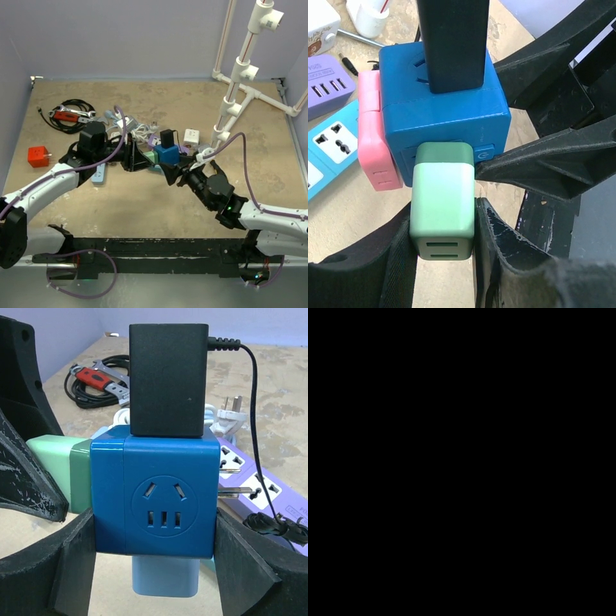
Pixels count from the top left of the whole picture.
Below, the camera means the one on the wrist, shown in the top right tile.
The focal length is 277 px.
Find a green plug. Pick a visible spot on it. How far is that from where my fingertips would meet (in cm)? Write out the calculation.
Where the fingertips would meet: pixel (449, 201), depth ≈ 14.8 cm
Green plug: pixel (442, 208), depth ≈ 10.9 cm
Ahead = object depth - fingertip depth = 10.9 - 14.8 = -3.9 cm
Right of the fingertips ≈ -0.1 cm
Down from the fingertips ≈ -0.4 cm
Distance = √(ahead² + right² + down²) = √((-3.9)² + (-0.1)² + (-0.4)²) = 3.9 cm
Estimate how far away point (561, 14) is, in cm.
62.2
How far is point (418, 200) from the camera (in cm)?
11.1
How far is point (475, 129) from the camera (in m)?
0.130
